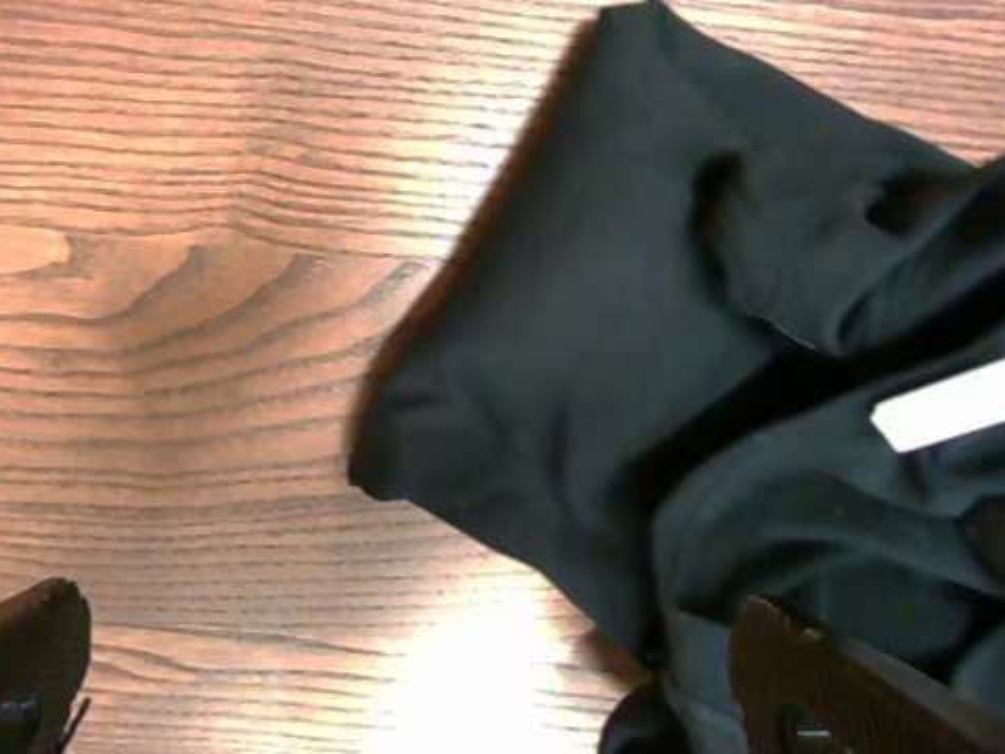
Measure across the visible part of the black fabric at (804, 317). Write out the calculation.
True span ≈ 17.3 cm
Endpoints: (613, 635), (913, 138)
Apparent span = sqrt((913 - 613)^2 + (635 - 138)^2) = 581 px
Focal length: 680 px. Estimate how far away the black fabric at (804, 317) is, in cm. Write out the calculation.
Depth = focal length * true span / apparent span = 680 * 17.3 / 581 = 20.2 cm
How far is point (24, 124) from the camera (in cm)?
19.1
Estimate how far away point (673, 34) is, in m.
0.189
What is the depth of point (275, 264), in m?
0.199
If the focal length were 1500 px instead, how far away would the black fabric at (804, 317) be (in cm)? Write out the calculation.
Depth = focal length * true span / apparent span = 1500 * 17.3 / 581 = 44.7 cm
